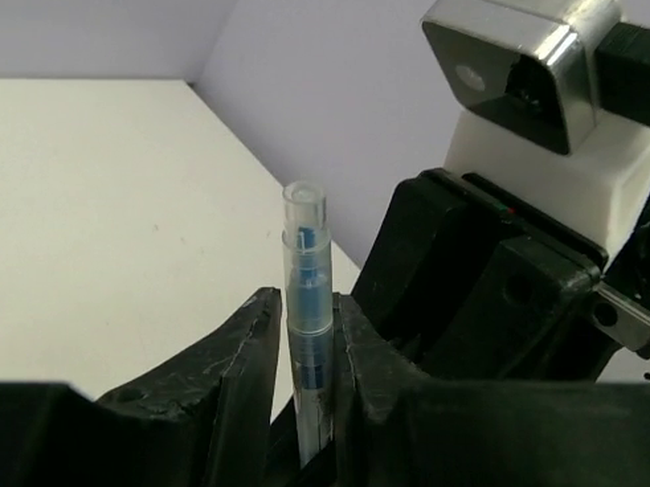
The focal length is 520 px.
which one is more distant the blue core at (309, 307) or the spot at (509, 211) The spot at (509, 211)
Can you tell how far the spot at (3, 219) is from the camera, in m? 0.543m
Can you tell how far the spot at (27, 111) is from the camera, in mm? 672mm
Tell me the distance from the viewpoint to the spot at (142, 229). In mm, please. 646mm
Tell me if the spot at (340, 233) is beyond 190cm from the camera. No
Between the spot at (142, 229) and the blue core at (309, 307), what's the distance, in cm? 57.7cm
